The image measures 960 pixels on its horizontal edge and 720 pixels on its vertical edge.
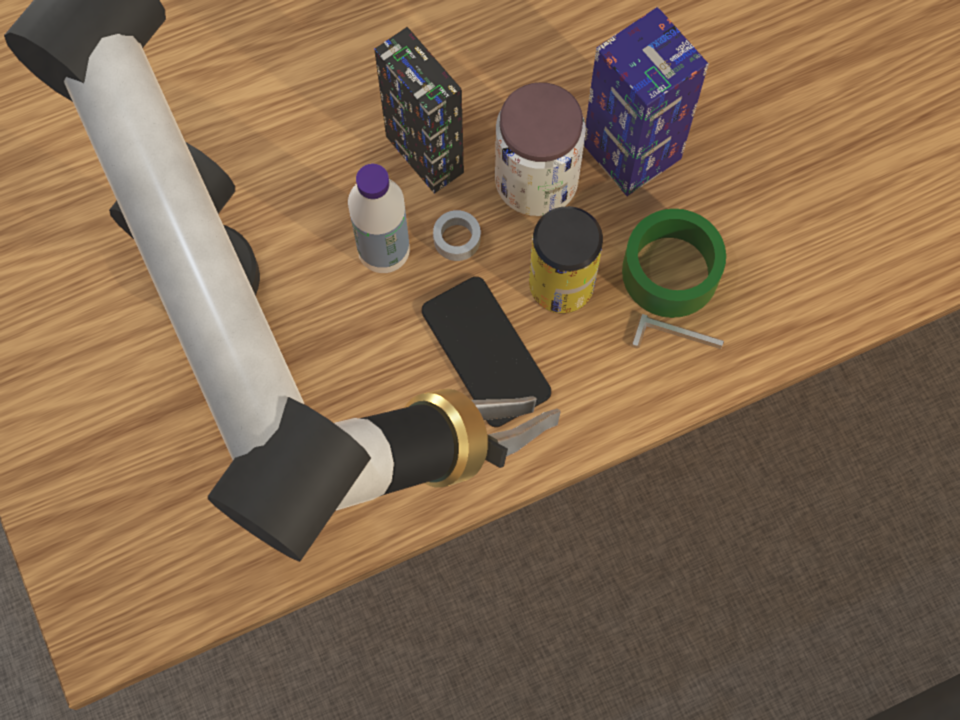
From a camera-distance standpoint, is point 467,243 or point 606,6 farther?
point 606,6

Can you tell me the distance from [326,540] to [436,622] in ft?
3.04

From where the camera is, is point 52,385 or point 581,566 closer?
point 52,385

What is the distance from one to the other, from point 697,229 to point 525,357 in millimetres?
214

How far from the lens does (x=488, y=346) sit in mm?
1474

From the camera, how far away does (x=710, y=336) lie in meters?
1.48

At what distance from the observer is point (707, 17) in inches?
63.05

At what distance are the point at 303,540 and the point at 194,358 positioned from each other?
0.14 metres

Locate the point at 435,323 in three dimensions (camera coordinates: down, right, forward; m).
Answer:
(-0.036, -0.044, 1.482)

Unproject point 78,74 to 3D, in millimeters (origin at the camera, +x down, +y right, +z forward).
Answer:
(-195, -274, 1015)

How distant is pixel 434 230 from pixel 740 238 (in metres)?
0.31

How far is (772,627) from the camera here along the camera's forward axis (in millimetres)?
2310

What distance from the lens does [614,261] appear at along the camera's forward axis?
151.2cm

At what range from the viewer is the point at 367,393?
1.47m

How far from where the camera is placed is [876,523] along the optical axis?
236.2 cm

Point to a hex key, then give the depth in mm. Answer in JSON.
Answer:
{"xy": [671, 330], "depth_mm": 1480}

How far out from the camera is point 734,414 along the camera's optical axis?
7.938ft

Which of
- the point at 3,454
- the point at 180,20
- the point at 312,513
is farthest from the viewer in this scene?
the point at 180,20
